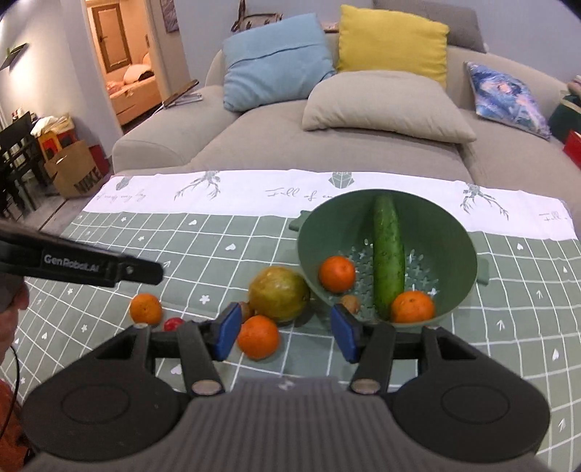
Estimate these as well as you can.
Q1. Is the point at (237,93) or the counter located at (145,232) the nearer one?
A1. the counter located at (145,232)

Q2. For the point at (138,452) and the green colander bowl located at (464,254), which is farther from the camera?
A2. the green colander bowl located at (464,254)

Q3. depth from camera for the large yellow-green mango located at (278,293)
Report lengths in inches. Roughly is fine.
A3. 11 inches

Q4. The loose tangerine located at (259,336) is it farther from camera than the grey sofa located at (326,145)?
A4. nope

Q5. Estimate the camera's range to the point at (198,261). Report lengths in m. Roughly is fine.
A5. 0.40 metres

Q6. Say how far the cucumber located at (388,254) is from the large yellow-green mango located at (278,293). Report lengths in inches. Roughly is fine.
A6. 5 inches

